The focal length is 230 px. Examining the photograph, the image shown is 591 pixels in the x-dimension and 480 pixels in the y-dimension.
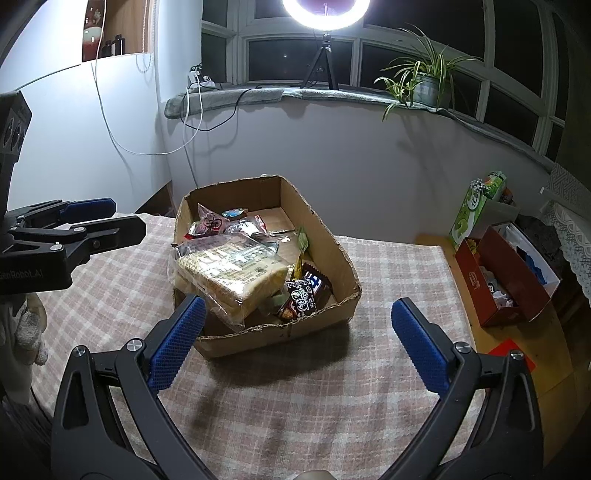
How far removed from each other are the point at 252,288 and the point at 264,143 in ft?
1.888

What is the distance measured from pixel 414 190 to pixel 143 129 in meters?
0.914

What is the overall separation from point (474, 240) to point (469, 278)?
137 millimetres

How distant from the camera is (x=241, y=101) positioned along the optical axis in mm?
575

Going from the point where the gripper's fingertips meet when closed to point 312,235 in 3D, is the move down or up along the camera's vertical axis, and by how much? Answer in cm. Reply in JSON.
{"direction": "up", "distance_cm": 3.4}

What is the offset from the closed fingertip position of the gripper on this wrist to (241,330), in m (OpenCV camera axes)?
(-0.042, 0.037, 0.027)

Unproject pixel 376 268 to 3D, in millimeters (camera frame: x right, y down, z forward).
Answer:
(108, 48, 295)

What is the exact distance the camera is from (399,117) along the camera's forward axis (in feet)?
1.755

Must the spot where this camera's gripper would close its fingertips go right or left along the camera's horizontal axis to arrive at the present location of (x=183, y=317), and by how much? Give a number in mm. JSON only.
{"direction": "left", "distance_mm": 47}

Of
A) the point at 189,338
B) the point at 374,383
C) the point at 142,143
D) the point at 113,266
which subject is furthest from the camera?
the point at 142,143

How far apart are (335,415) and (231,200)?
0.334 meters

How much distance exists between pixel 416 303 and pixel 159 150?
865 millimetres

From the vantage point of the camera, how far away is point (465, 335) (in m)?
0.198

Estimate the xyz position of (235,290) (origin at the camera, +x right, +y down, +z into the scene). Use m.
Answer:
(-0.047, 0.044, 0.166)

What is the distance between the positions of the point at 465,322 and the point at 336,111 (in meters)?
0.580

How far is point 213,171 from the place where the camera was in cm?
73.8

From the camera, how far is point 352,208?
738 millimetres

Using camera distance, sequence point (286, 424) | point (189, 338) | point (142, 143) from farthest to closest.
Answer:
1. point (142, 143)
2. point (286, 424)
3. point (189, 338)

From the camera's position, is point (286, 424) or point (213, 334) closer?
point (286, 424)

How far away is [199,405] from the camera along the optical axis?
149 mm

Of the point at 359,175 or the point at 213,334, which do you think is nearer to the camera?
the point at 213,334

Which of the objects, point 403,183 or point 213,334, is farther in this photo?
point 403,183

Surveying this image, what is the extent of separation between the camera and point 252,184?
0.363 metres

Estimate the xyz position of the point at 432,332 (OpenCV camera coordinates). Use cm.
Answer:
(5.2, 3.9, 7.1)

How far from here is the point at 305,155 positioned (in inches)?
25.87

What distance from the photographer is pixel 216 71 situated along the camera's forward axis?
1.035 m

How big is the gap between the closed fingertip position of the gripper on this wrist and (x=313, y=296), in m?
0.093
